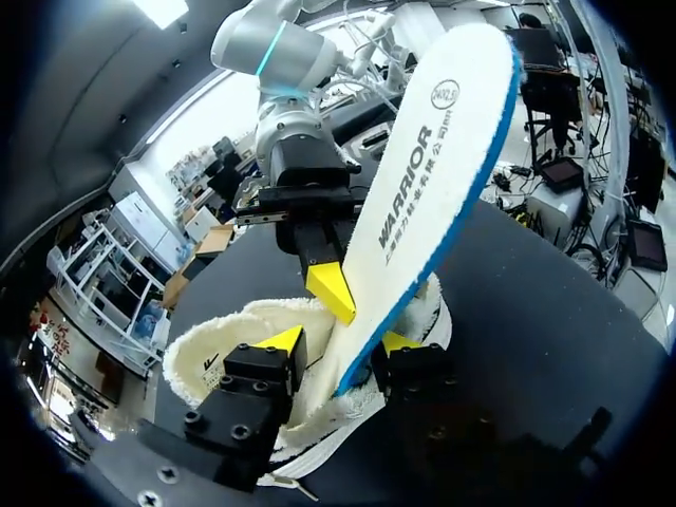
- pixel 279,110 depth: 0.2 metres
- pixel 221,89 distance from lens: 3.1 metres
- distance from camera to pixel 186,160: 3.6 metres
- camera proximity pixel 201,231 vs pixel 500,304: pixel 500,304
- pixel 500,304 / pixel 186,160 distance: 5.1 metres
- pixel 248,166/pixel 258,161 closer to camera: pixel 258,161
